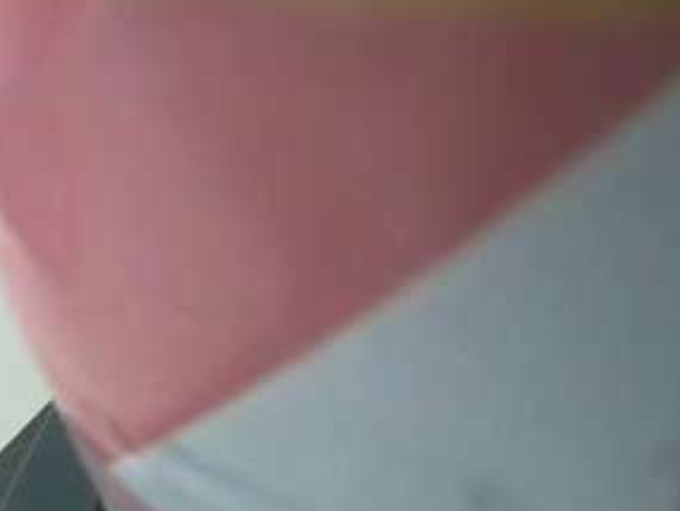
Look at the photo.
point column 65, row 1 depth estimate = 51 mm.
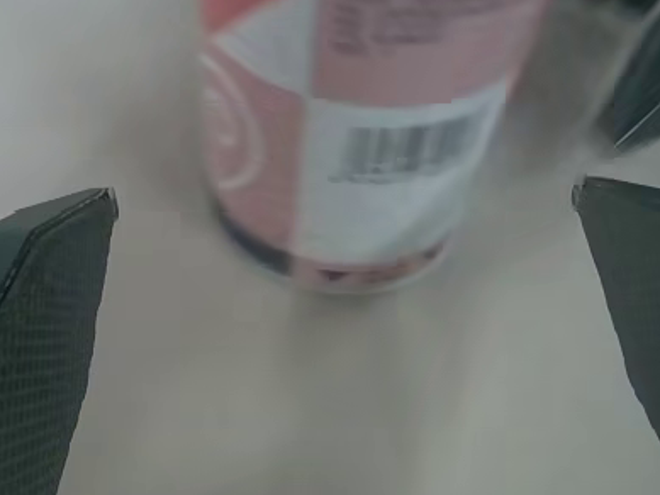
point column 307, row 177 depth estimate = 129 mm.
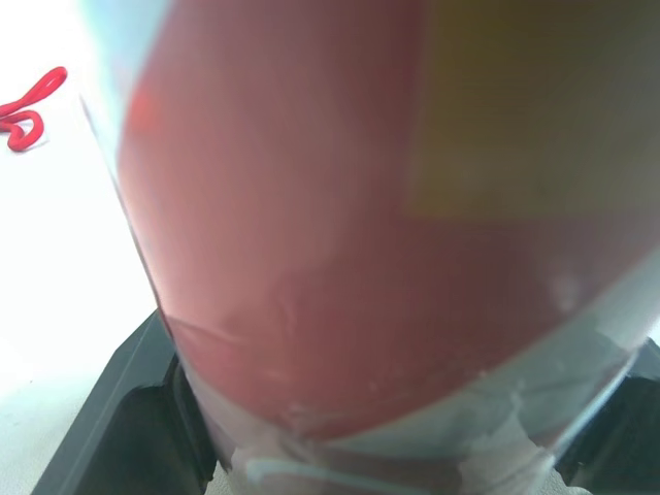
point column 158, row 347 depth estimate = 66 mm.
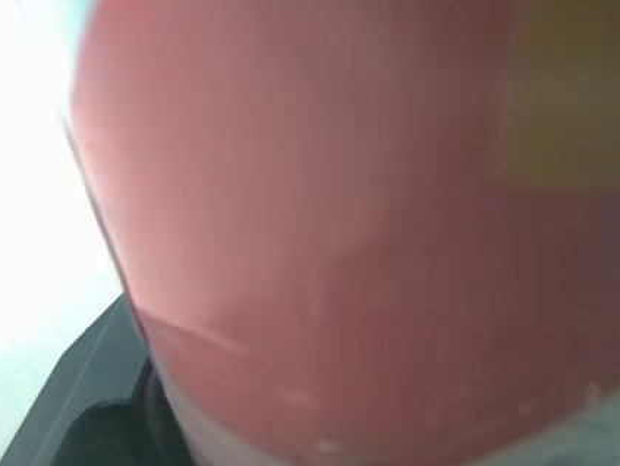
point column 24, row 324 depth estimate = 124 mm.
